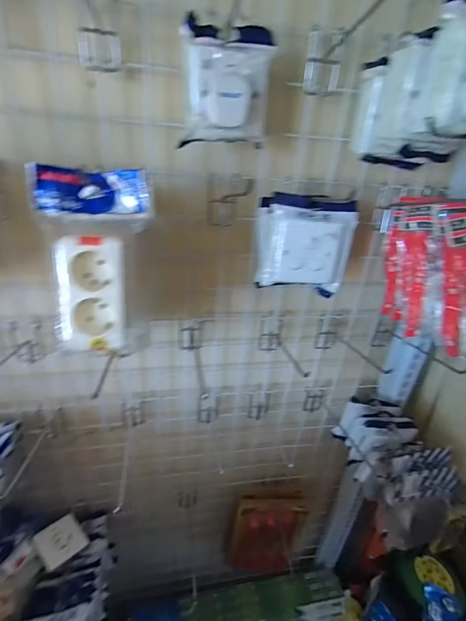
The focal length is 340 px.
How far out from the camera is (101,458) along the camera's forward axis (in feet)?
2.45

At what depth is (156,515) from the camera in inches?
33.39

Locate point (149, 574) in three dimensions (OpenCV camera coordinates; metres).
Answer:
(-0.251, 0.789, 1.007)

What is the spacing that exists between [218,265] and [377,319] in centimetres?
34.4

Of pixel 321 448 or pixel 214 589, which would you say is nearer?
pixel 321 448

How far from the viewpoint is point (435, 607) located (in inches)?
41.35

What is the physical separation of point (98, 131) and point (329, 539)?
4.075 ft

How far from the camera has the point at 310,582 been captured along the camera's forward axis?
3.541ft

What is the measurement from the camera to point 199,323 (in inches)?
23.16

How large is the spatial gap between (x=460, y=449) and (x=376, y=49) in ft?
2.37

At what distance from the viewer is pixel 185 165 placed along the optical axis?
47.8 centimetres

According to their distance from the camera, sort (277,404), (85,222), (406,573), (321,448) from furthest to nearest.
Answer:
1. (406,573)
2. (321,448)
3. (277,404)
4. (85,222)

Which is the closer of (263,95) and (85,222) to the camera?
(85,222)

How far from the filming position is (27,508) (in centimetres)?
73.4

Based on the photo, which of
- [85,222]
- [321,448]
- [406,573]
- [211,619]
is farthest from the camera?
[406,573]

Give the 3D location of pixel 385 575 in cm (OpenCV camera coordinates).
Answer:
(49.8, 86.9, 110.2)

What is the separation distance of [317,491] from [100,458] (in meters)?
0.59

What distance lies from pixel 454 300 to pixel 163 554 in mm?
1073

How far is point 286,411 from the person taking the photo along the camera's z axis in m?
0.76

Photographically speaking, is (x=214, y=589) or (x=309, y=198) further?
(x=214, y=589)

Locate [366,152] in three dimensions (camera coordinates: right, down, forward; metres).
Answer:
(0.181, -0.214, 0.456)

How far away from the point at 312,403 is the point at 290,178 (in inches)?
18.78

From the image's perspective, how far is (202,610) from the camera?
990mm
